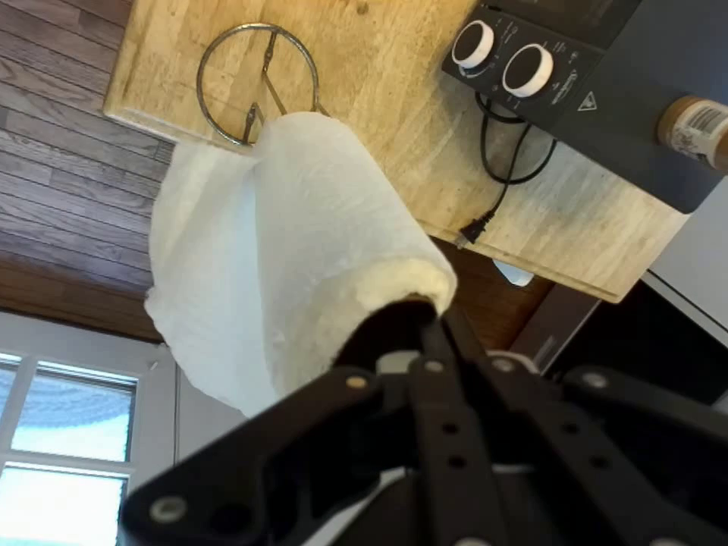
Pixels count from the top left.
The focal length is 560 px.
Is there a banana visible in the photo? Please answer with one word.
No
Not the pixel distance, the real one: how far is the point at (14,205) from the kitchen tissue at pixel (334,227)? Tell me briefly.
Around 1.6 meters.
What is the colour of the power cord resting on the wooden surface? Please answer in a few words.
Black
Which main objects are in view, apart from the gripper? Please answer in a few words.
Paper towel roll, metal wire holder, appliance with two knobs, power cord, bottle, wooden tabletop, window
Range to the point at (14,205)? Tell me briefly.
1.4 meters.
